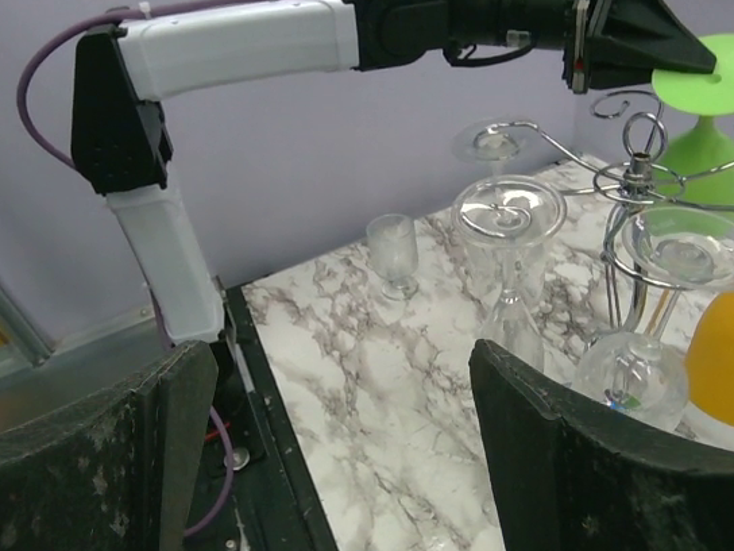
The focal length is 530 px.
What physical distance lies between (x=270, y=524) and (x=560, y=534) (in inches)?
21.26

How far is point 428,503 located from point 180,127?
592mm

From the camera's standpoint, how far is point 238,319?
0.822 metres

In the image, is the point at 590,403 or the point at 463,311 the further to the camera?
the point at 463,311

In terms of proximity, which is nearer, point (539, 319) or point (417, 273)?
point (539, 319)

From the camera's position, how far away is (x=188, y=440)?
0.124 m

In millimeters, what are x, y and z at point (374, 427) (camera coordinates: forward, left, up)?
(625, -9, -180)

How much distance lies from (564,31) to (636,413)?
27.7 centimetres

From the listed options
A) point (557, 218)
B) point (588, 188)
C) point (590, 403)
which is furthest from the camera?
point (588, 188)

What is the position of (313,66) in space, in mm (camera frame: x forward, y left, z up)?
(420, 42, 165)

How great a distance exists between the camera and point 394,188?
0.955 meters

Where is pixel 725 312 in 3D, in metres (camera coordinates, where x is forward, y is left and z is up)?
(0.360, -0.245, -0.025)

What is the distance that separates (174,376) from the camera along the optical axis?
0.115m

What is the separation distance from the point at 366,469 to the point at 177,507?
497 mm

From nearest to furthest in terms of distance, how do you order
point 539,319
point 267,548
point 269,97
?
point 267,548, point 539,319, point 269,97

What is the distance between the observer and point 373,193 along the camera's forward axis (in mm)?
944

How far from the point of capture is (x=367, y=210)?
95.6cm

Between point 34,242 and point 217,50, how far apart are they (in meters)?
0.519

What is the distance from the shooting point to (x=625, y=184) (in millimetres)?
361

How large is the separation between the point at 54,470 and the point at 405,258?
69.0 cm

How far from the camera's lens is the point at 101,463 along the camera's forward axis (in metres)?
0.084

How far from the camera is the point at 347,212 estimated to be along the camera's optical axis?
3.091ft

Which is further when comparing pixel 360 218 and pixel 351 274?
pixel 360 218
